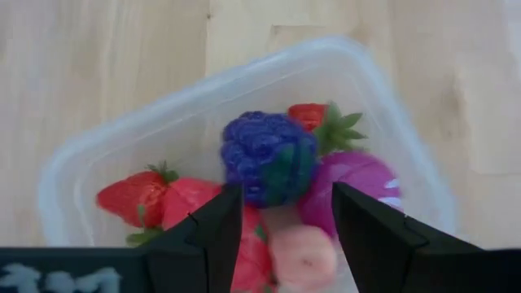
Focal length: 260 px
<question>How much approach distance remains between the fingertips and the small red strawberry at [134, 194]?
a) 13 mm
b) 26 mm
c) 7 mm</question>
<answer>b</answer>
<question>By how much, and which way, is the small pink toy fruit at [303, 252] off to the side of the gripper?</question>
<answer>right by 9 mm</answer>
<question>How big is the sideways gap from the hand to the small red strawberry at [134, 194], and which way?
a) left by 78 mm
b) right by 78 mm</question>
<answer>a</answer>
